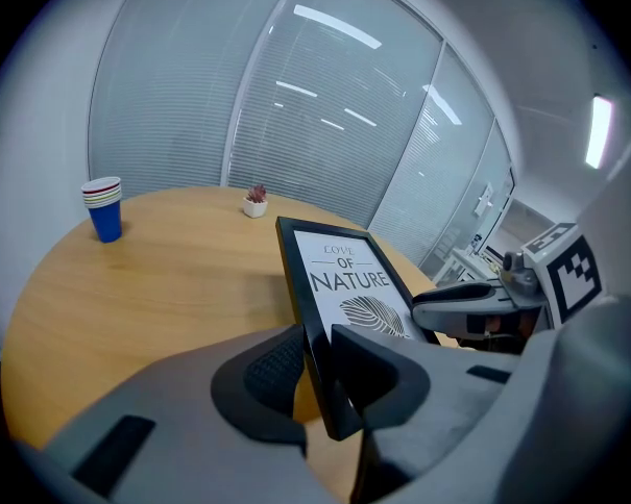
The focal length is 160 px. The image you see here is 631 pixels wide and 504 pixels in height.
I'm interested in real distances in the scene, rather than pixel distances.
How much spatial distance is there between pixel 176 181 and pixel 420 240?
219.9 cm

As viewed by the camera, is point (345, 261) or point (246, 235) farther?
point (246, 235)

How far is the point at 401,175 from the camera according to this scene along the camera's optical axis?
1.055 meters

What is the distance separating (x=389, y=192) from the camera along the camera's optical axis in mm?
1123

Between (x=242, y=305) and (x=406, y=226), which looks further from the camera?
(x=406, y=226)

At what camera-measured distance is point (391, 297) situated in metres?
0.156

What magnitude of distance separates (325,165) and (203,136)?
72.6 centimetres

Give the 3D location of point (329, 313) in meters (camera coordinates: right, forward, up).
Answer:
(0.011, 0.123, -0.051)

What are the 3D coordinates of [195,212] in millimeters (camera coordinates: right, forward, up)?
(-308, 341, 99)

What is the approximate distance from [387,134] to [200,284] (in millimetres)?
1249

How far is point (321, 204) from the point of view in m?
1.062

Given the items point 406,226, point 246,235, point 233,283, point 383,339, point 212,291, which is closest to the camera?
point 383,339

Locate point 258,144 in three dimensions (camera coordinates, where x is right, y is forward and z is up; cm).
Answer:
(-31.9, 74.1, 59.7)

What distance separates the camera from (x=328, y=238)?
0.176m

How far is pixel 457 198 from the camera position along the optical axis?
1.346 metres

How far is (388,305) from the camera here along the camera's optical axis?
150 millimetres

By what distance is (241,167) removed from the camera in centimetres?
79.0

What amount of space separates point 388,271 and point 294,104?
97.1cm

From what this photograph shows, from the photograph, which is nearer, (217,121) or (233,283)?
(233,283)

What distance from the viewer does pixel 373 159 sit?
948 mm

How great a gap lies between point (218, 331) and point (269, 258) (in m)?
0.164

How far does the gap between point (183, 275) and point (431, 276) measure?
2.842 meters

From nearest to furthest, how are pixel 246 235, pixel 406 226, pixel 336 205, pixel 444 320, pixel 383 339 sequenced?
pixel 383 339 < pixel 444 320 < pixel 246 235 < pixel 336 205 < pixel 406 226
